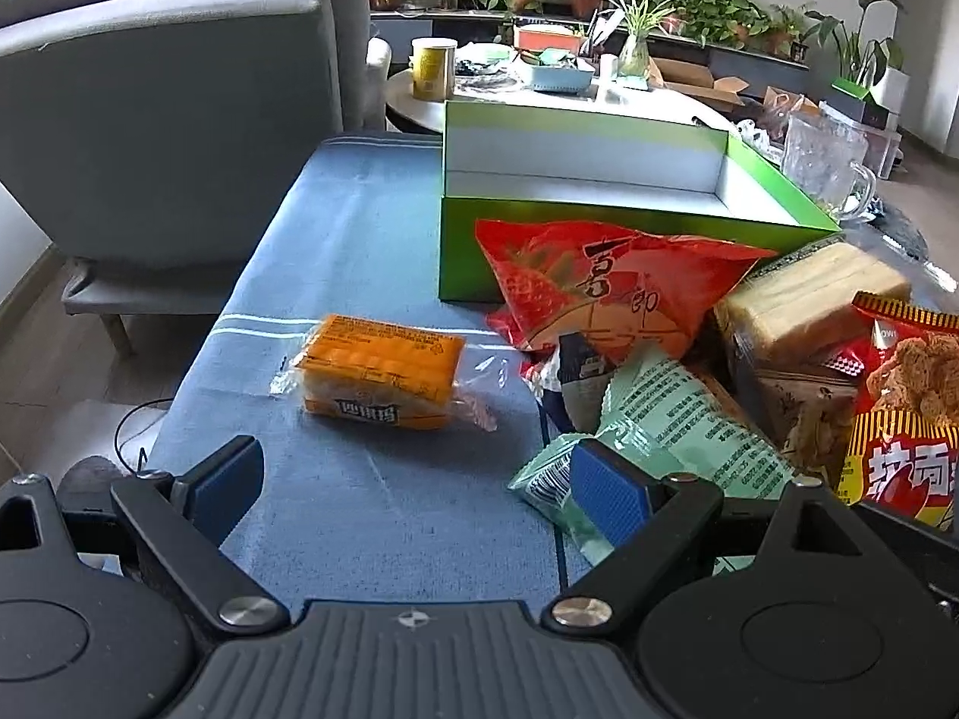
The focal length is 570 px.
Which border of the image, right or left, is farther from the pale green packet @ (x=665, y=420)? left
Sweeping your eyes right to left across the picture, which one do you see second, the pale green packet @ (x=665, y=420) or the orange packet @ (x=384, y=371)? the orange packet
